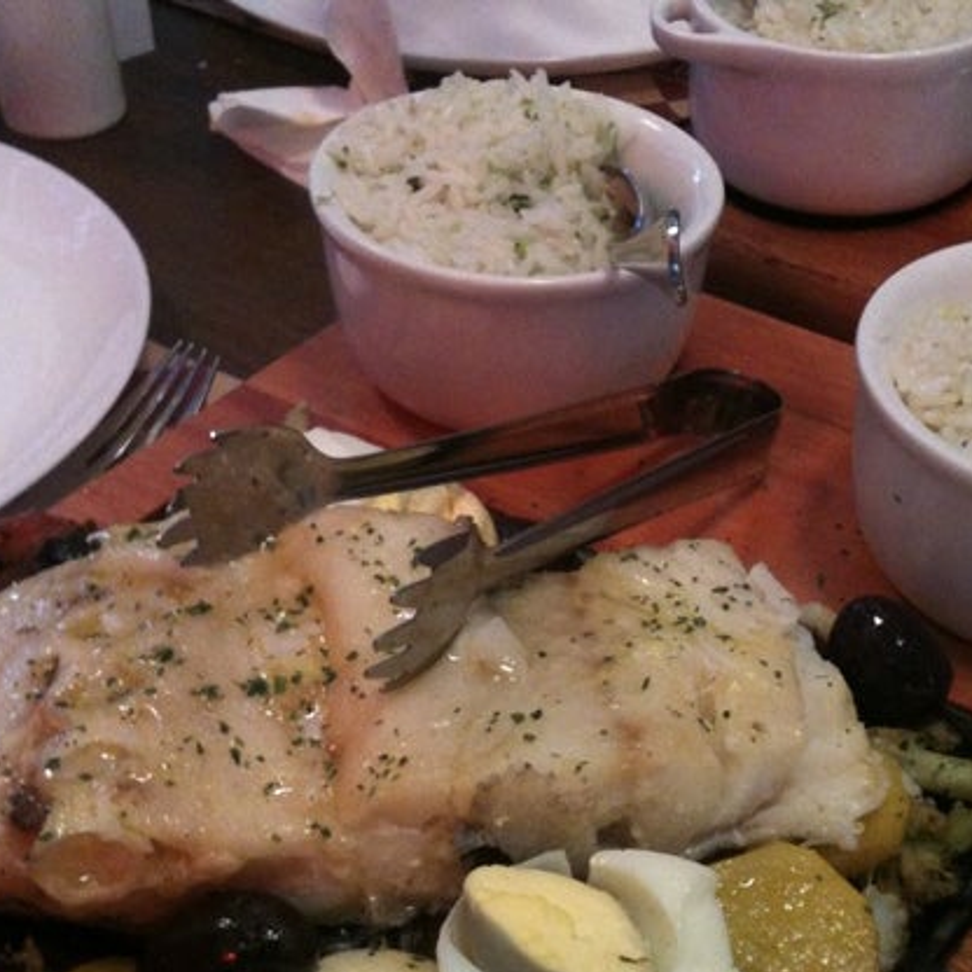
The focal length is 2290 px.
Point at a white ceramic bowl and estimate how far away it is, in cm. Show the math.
Position in the image: (522, 318)
Edge pixels: (349, 342), (704, 253)
Apparent size = √((704 - 349)² + (342 - 253)²) = 366 px
Physical size ≈ 10.9 cm
Distance = focal length · physical size / apparent size = 2290 · 10.9 / 366 = 68.2 cm
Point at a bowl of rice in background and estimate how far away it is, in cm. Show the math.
Position in the image: (503, 246)
Edge pixels: (325, 241), (704, 251)
Apparent size = √((704 - 325)² + (251 - 241)²) = 379 px
Physical size ≈ 11.4 cm
Distance = focal length · physical size / apparent size = 2290 · 11.4 / 379 = 68.9 cm
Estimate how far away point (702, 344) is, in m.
0.753
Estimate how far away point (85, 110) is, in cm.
89.6
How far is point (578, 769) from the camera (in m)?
0.528
